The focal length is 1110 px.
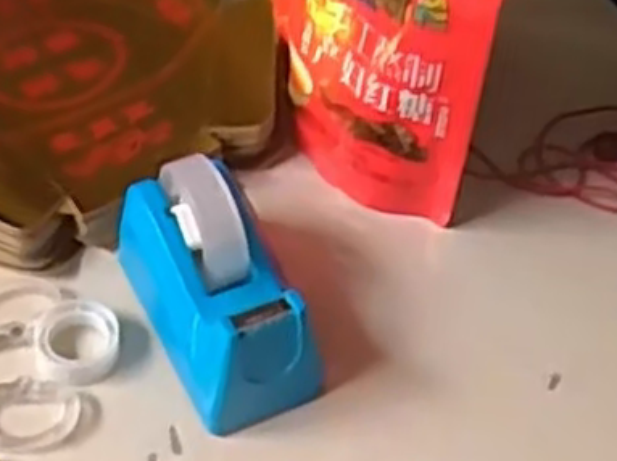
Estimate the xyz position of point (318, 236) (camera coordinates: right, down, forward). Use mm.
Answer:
(5, 3, 549)

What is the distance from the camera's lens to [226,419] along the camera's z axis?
0.460 meters

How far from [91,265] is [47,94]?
4.25 inches

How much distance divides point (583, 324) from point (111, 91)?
26.2 cm

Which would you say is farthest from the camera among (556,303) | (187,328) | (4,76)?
(4,76)

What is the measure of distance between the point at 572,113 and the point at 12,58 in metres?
0.306

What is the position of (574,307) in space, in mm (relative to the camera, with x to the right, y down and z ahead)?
(123, 35, 524)

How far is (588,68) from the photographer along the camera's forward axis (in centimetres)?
62.7

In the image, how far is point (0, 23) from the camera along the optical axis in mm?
611

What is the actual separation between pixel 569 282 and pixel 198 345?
18.7 cm

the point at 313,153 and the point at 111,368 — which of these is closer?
the point at 111,368

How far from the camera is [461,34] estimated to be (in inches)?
17.92

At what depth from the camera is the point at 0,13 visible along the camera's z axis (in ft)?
2.021

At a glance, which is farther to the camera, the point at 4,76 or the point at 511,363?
the point at 4,76

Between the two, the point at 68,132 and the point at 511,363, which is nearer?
the point at 511,363

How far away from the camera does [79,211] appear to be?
521 millimetres

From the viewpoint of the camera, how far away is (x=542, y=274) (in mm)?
537

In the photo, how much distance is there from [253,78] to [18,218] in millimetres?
155

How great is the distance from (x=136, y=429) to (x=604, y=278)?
23.0 centimetres

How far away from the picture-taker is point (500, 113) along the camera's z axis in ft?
1.978

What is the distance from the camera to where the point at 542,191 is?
574 mm

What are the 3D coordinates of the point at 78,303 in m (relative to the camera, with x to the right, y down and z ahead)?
(-0.102, 0.032, 0.491)

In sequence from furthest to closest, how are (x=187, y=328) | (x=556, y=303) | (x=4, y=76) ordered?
(x=4, y=76) > (x=556, y=303) > (x=187, y=328)
